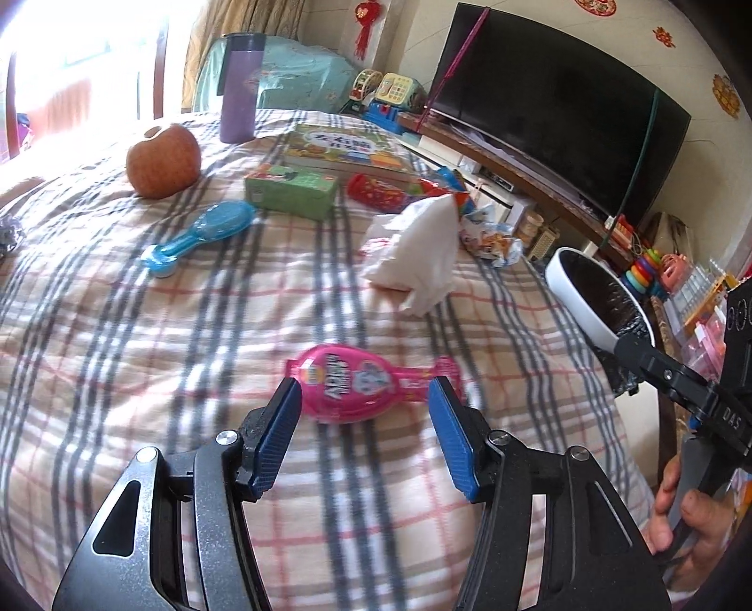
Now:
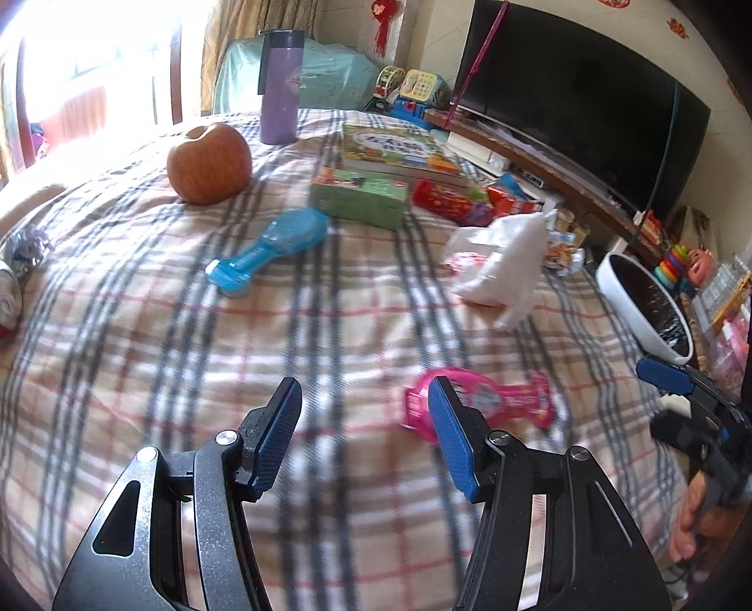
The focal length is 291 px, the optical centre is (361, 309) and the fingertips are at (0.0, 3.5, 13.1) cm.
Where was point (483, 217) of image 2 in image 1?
[405, 206]
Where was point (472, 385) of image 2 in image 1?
[355, 362]
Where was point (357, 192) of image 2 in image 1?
[285, 185]
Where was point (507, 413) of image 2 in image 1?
[401, 395]
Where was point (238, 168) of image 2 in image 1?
[186, 165]
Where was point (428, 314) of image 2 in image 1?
[332, 295]
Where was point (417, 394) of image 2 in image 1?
[298, 366]
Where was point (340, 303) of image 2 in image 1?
[250, 284]
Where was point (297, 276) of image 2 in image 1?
[219, 260]
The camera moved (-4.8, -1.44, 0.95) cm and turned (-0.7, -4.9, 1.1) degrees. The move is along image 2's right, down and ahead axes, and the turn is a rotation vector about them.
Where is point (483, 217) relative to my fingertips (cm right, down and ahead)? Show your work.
Same point in image 1: (405, 206)
Lens distortion: too large to triangulate
Depth by eye ≈ 27.4 cm
Right of the camera ≈ 12.7 cm
Down from the camera ≈ -9.6 cm
From the fingertips = (right, down, depth) - fingertips = (12.7, -9.6, 27.4) - (0.0, 3.5, 13.1) = (12.7, -13.1, 14.3) cm
Is that point where the fingertips would close? no
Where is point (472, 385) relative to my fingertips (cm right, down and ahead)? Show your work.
Same point in image 1: (355, 362)
Lens distortion: too large to triangulate
Depth by eye ≈ 14.3 cm
Right of the camera ≈ 5.9 cm
Down from the camera ≈ 4.0 cm
From the fingertips = (right, down, depth) - fingertips = (5.9, 4.0, 14.3) - (0.0, 3.5, 13.1) = (5.9, 0.5, 1.2) cm
Is that point where the fingertips would close? no
